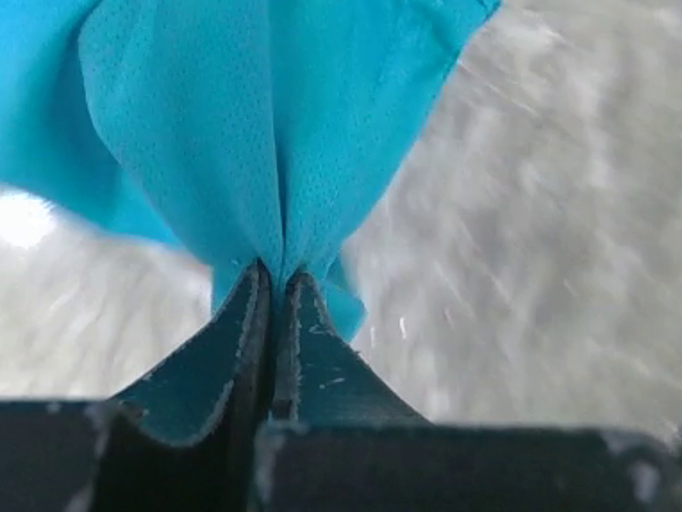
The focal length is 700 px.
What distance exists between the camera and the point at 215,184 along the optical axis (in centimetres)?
15.2

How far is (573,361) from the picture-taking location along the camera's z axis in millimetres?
264

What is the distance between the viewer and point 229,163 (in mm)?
153

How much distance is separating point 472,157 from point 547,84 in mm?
32

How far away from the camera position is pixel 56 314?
221 mm

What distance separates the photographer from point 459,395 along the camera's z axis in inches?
10.28

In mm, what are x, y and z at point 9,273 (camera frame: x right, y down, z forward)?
(-103, 6, 212)

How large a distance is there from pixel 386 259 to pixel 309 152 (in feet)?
0.28

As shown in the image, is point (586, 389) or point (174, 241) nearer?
point (174, 241)

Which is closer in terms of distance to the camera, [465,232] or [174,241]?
[174,241]

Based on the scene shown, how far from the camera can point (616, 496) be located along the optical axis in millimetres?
33

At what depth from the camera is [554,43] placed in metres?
0.21

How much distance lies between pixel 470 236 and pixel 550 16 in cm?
7.4

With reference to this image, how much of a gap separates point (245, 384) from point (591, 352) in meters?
0.20

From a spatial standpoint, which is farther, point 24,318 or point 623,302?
point 623,302

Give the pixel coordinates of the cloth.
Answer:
(261, 75)

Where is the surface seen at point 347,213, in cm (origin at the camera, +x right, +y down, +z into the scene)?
(0.1, -1.0, 15.7)

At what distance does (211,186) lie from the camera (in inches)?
6.01
